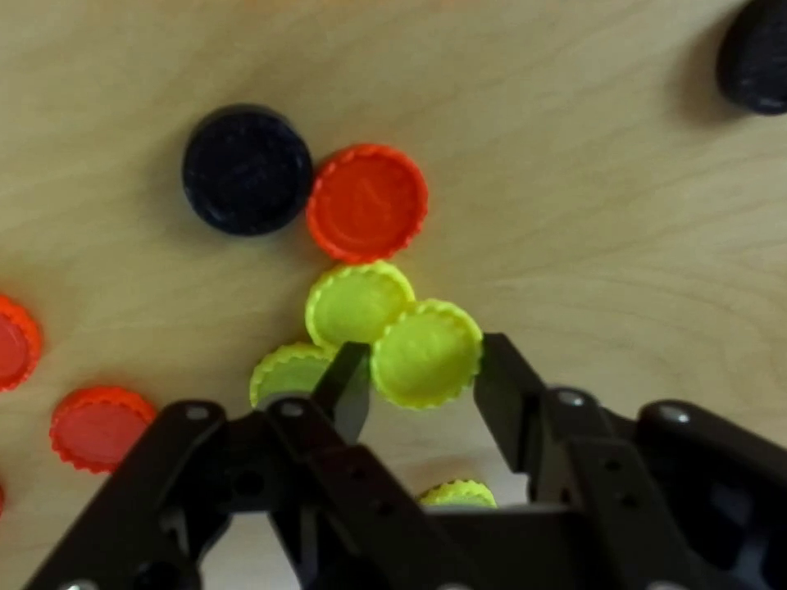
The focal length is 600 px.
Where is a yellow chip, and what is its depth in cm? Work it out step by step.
Location: (428, 347)
Opposite edges: (392, 401), (461, 310)
Span in the image = √((461 − 392)² + (401 − 310)²) = 114 px
Real span ≈ 3.3 cm
Distance = focal length × real span ÷ span in the image = 600 × 3.3 ÷ 114 = 17.4 cm
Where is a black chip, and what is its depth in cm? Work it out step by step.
Location: (246, 162)
Opposite edges: (182, 170), (312, 170)
Span in the image = 312 − 182 = 130 px
Real span ≈ 3.1 cm
Distance = focal length × real span ÷ span in the image = 600 × 3.1 ÷ 130 = 14.3 cm
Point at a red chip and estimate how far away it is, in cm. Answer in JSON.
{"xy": [103, 416], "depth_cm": 18.3}
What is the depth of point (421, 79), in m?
0.15
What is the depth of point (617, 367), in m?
0.21
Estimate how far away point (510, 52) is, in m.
0.15
